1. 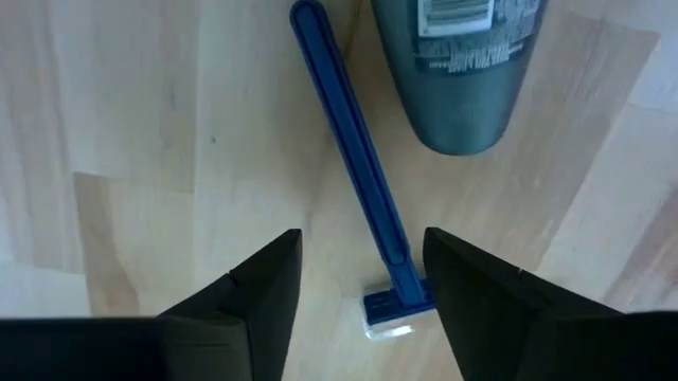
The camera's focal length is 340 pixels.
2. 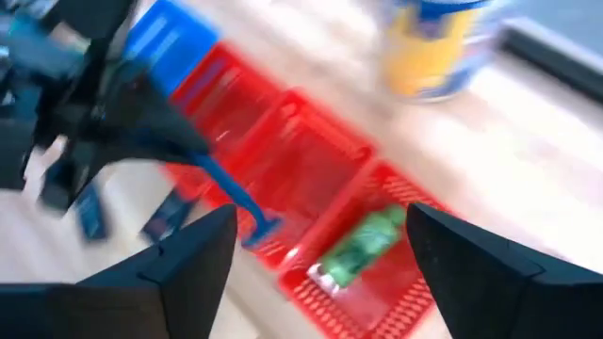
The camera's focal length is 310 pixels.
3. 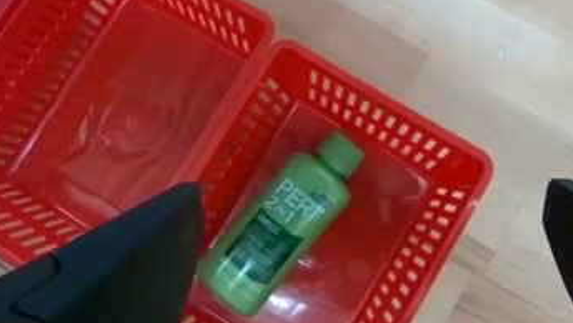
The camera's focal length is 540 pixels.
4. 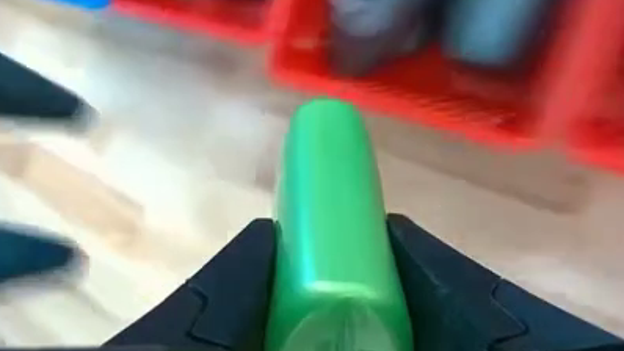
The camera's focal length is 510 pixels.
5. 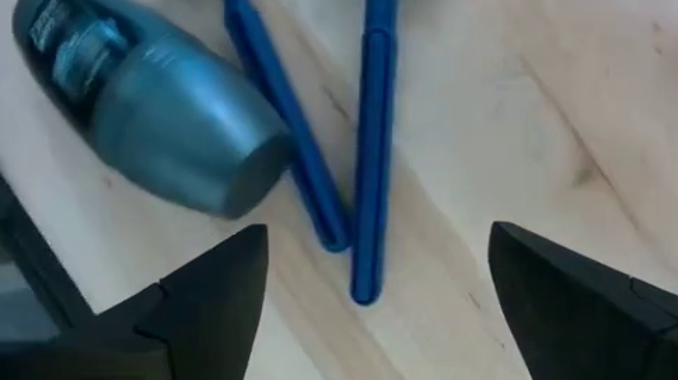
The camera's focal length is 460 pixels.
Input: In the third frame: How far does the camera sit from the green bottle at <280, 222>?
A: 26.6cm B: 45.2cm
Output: A
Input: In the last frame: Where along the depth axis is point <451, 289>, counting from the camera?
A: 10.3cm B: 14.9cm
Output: B
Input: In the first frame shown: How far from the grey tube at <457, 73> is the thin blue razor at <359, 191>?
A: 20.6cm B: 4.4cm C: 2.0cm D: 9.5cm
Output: B
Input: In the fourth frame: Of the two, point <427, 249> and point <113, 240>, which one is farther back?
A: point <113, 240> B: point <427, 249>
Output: A
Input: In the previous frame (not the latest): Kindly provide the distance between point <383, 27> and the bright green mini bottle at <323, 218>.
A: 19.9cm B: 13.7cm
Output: B
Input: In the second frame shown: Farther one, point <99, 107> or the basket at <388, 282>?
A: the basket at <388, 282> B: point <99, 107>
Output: A
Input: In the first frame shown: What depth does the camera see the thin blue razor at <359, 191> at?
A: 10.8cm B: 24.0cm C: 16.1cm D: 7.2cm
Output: A
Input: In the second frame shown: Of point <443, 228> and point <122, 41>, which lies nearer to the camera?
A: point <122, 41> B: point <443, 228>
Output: B
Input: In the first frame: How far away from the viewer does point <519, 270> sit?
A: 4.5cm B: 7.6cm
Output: B
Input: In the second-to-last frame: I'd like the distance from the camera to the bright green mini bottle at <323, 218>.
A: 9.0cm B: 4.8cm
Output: A
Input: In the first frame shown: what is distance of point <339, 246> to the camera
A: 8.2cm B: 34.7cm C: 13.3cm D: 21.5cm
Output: C
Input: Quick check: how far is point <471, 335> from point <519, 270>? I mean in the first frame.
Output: 1.8cm
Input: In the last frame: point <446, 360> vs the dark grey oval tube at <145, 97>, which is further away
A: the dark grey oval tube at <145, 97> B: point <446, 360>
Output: B
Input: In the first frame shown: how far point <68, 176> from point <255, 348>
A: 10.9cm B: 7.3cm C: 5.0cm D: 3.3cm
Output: A
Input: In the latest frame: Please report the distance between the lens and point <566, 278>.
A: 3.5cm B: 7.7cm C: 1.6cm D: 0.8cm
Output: B
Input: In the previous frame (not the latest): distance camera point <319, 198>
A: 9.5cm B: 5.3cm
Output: A
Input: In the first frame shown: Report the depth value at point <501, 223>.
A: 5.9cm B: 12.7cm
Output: B
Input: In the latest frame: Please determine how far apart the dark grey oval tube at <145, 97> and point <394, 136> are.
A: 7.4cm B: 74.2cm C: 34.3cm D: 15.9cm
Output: A
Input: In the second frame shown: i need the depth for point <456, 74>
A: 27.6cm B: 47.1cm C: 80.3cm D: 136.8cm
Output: A
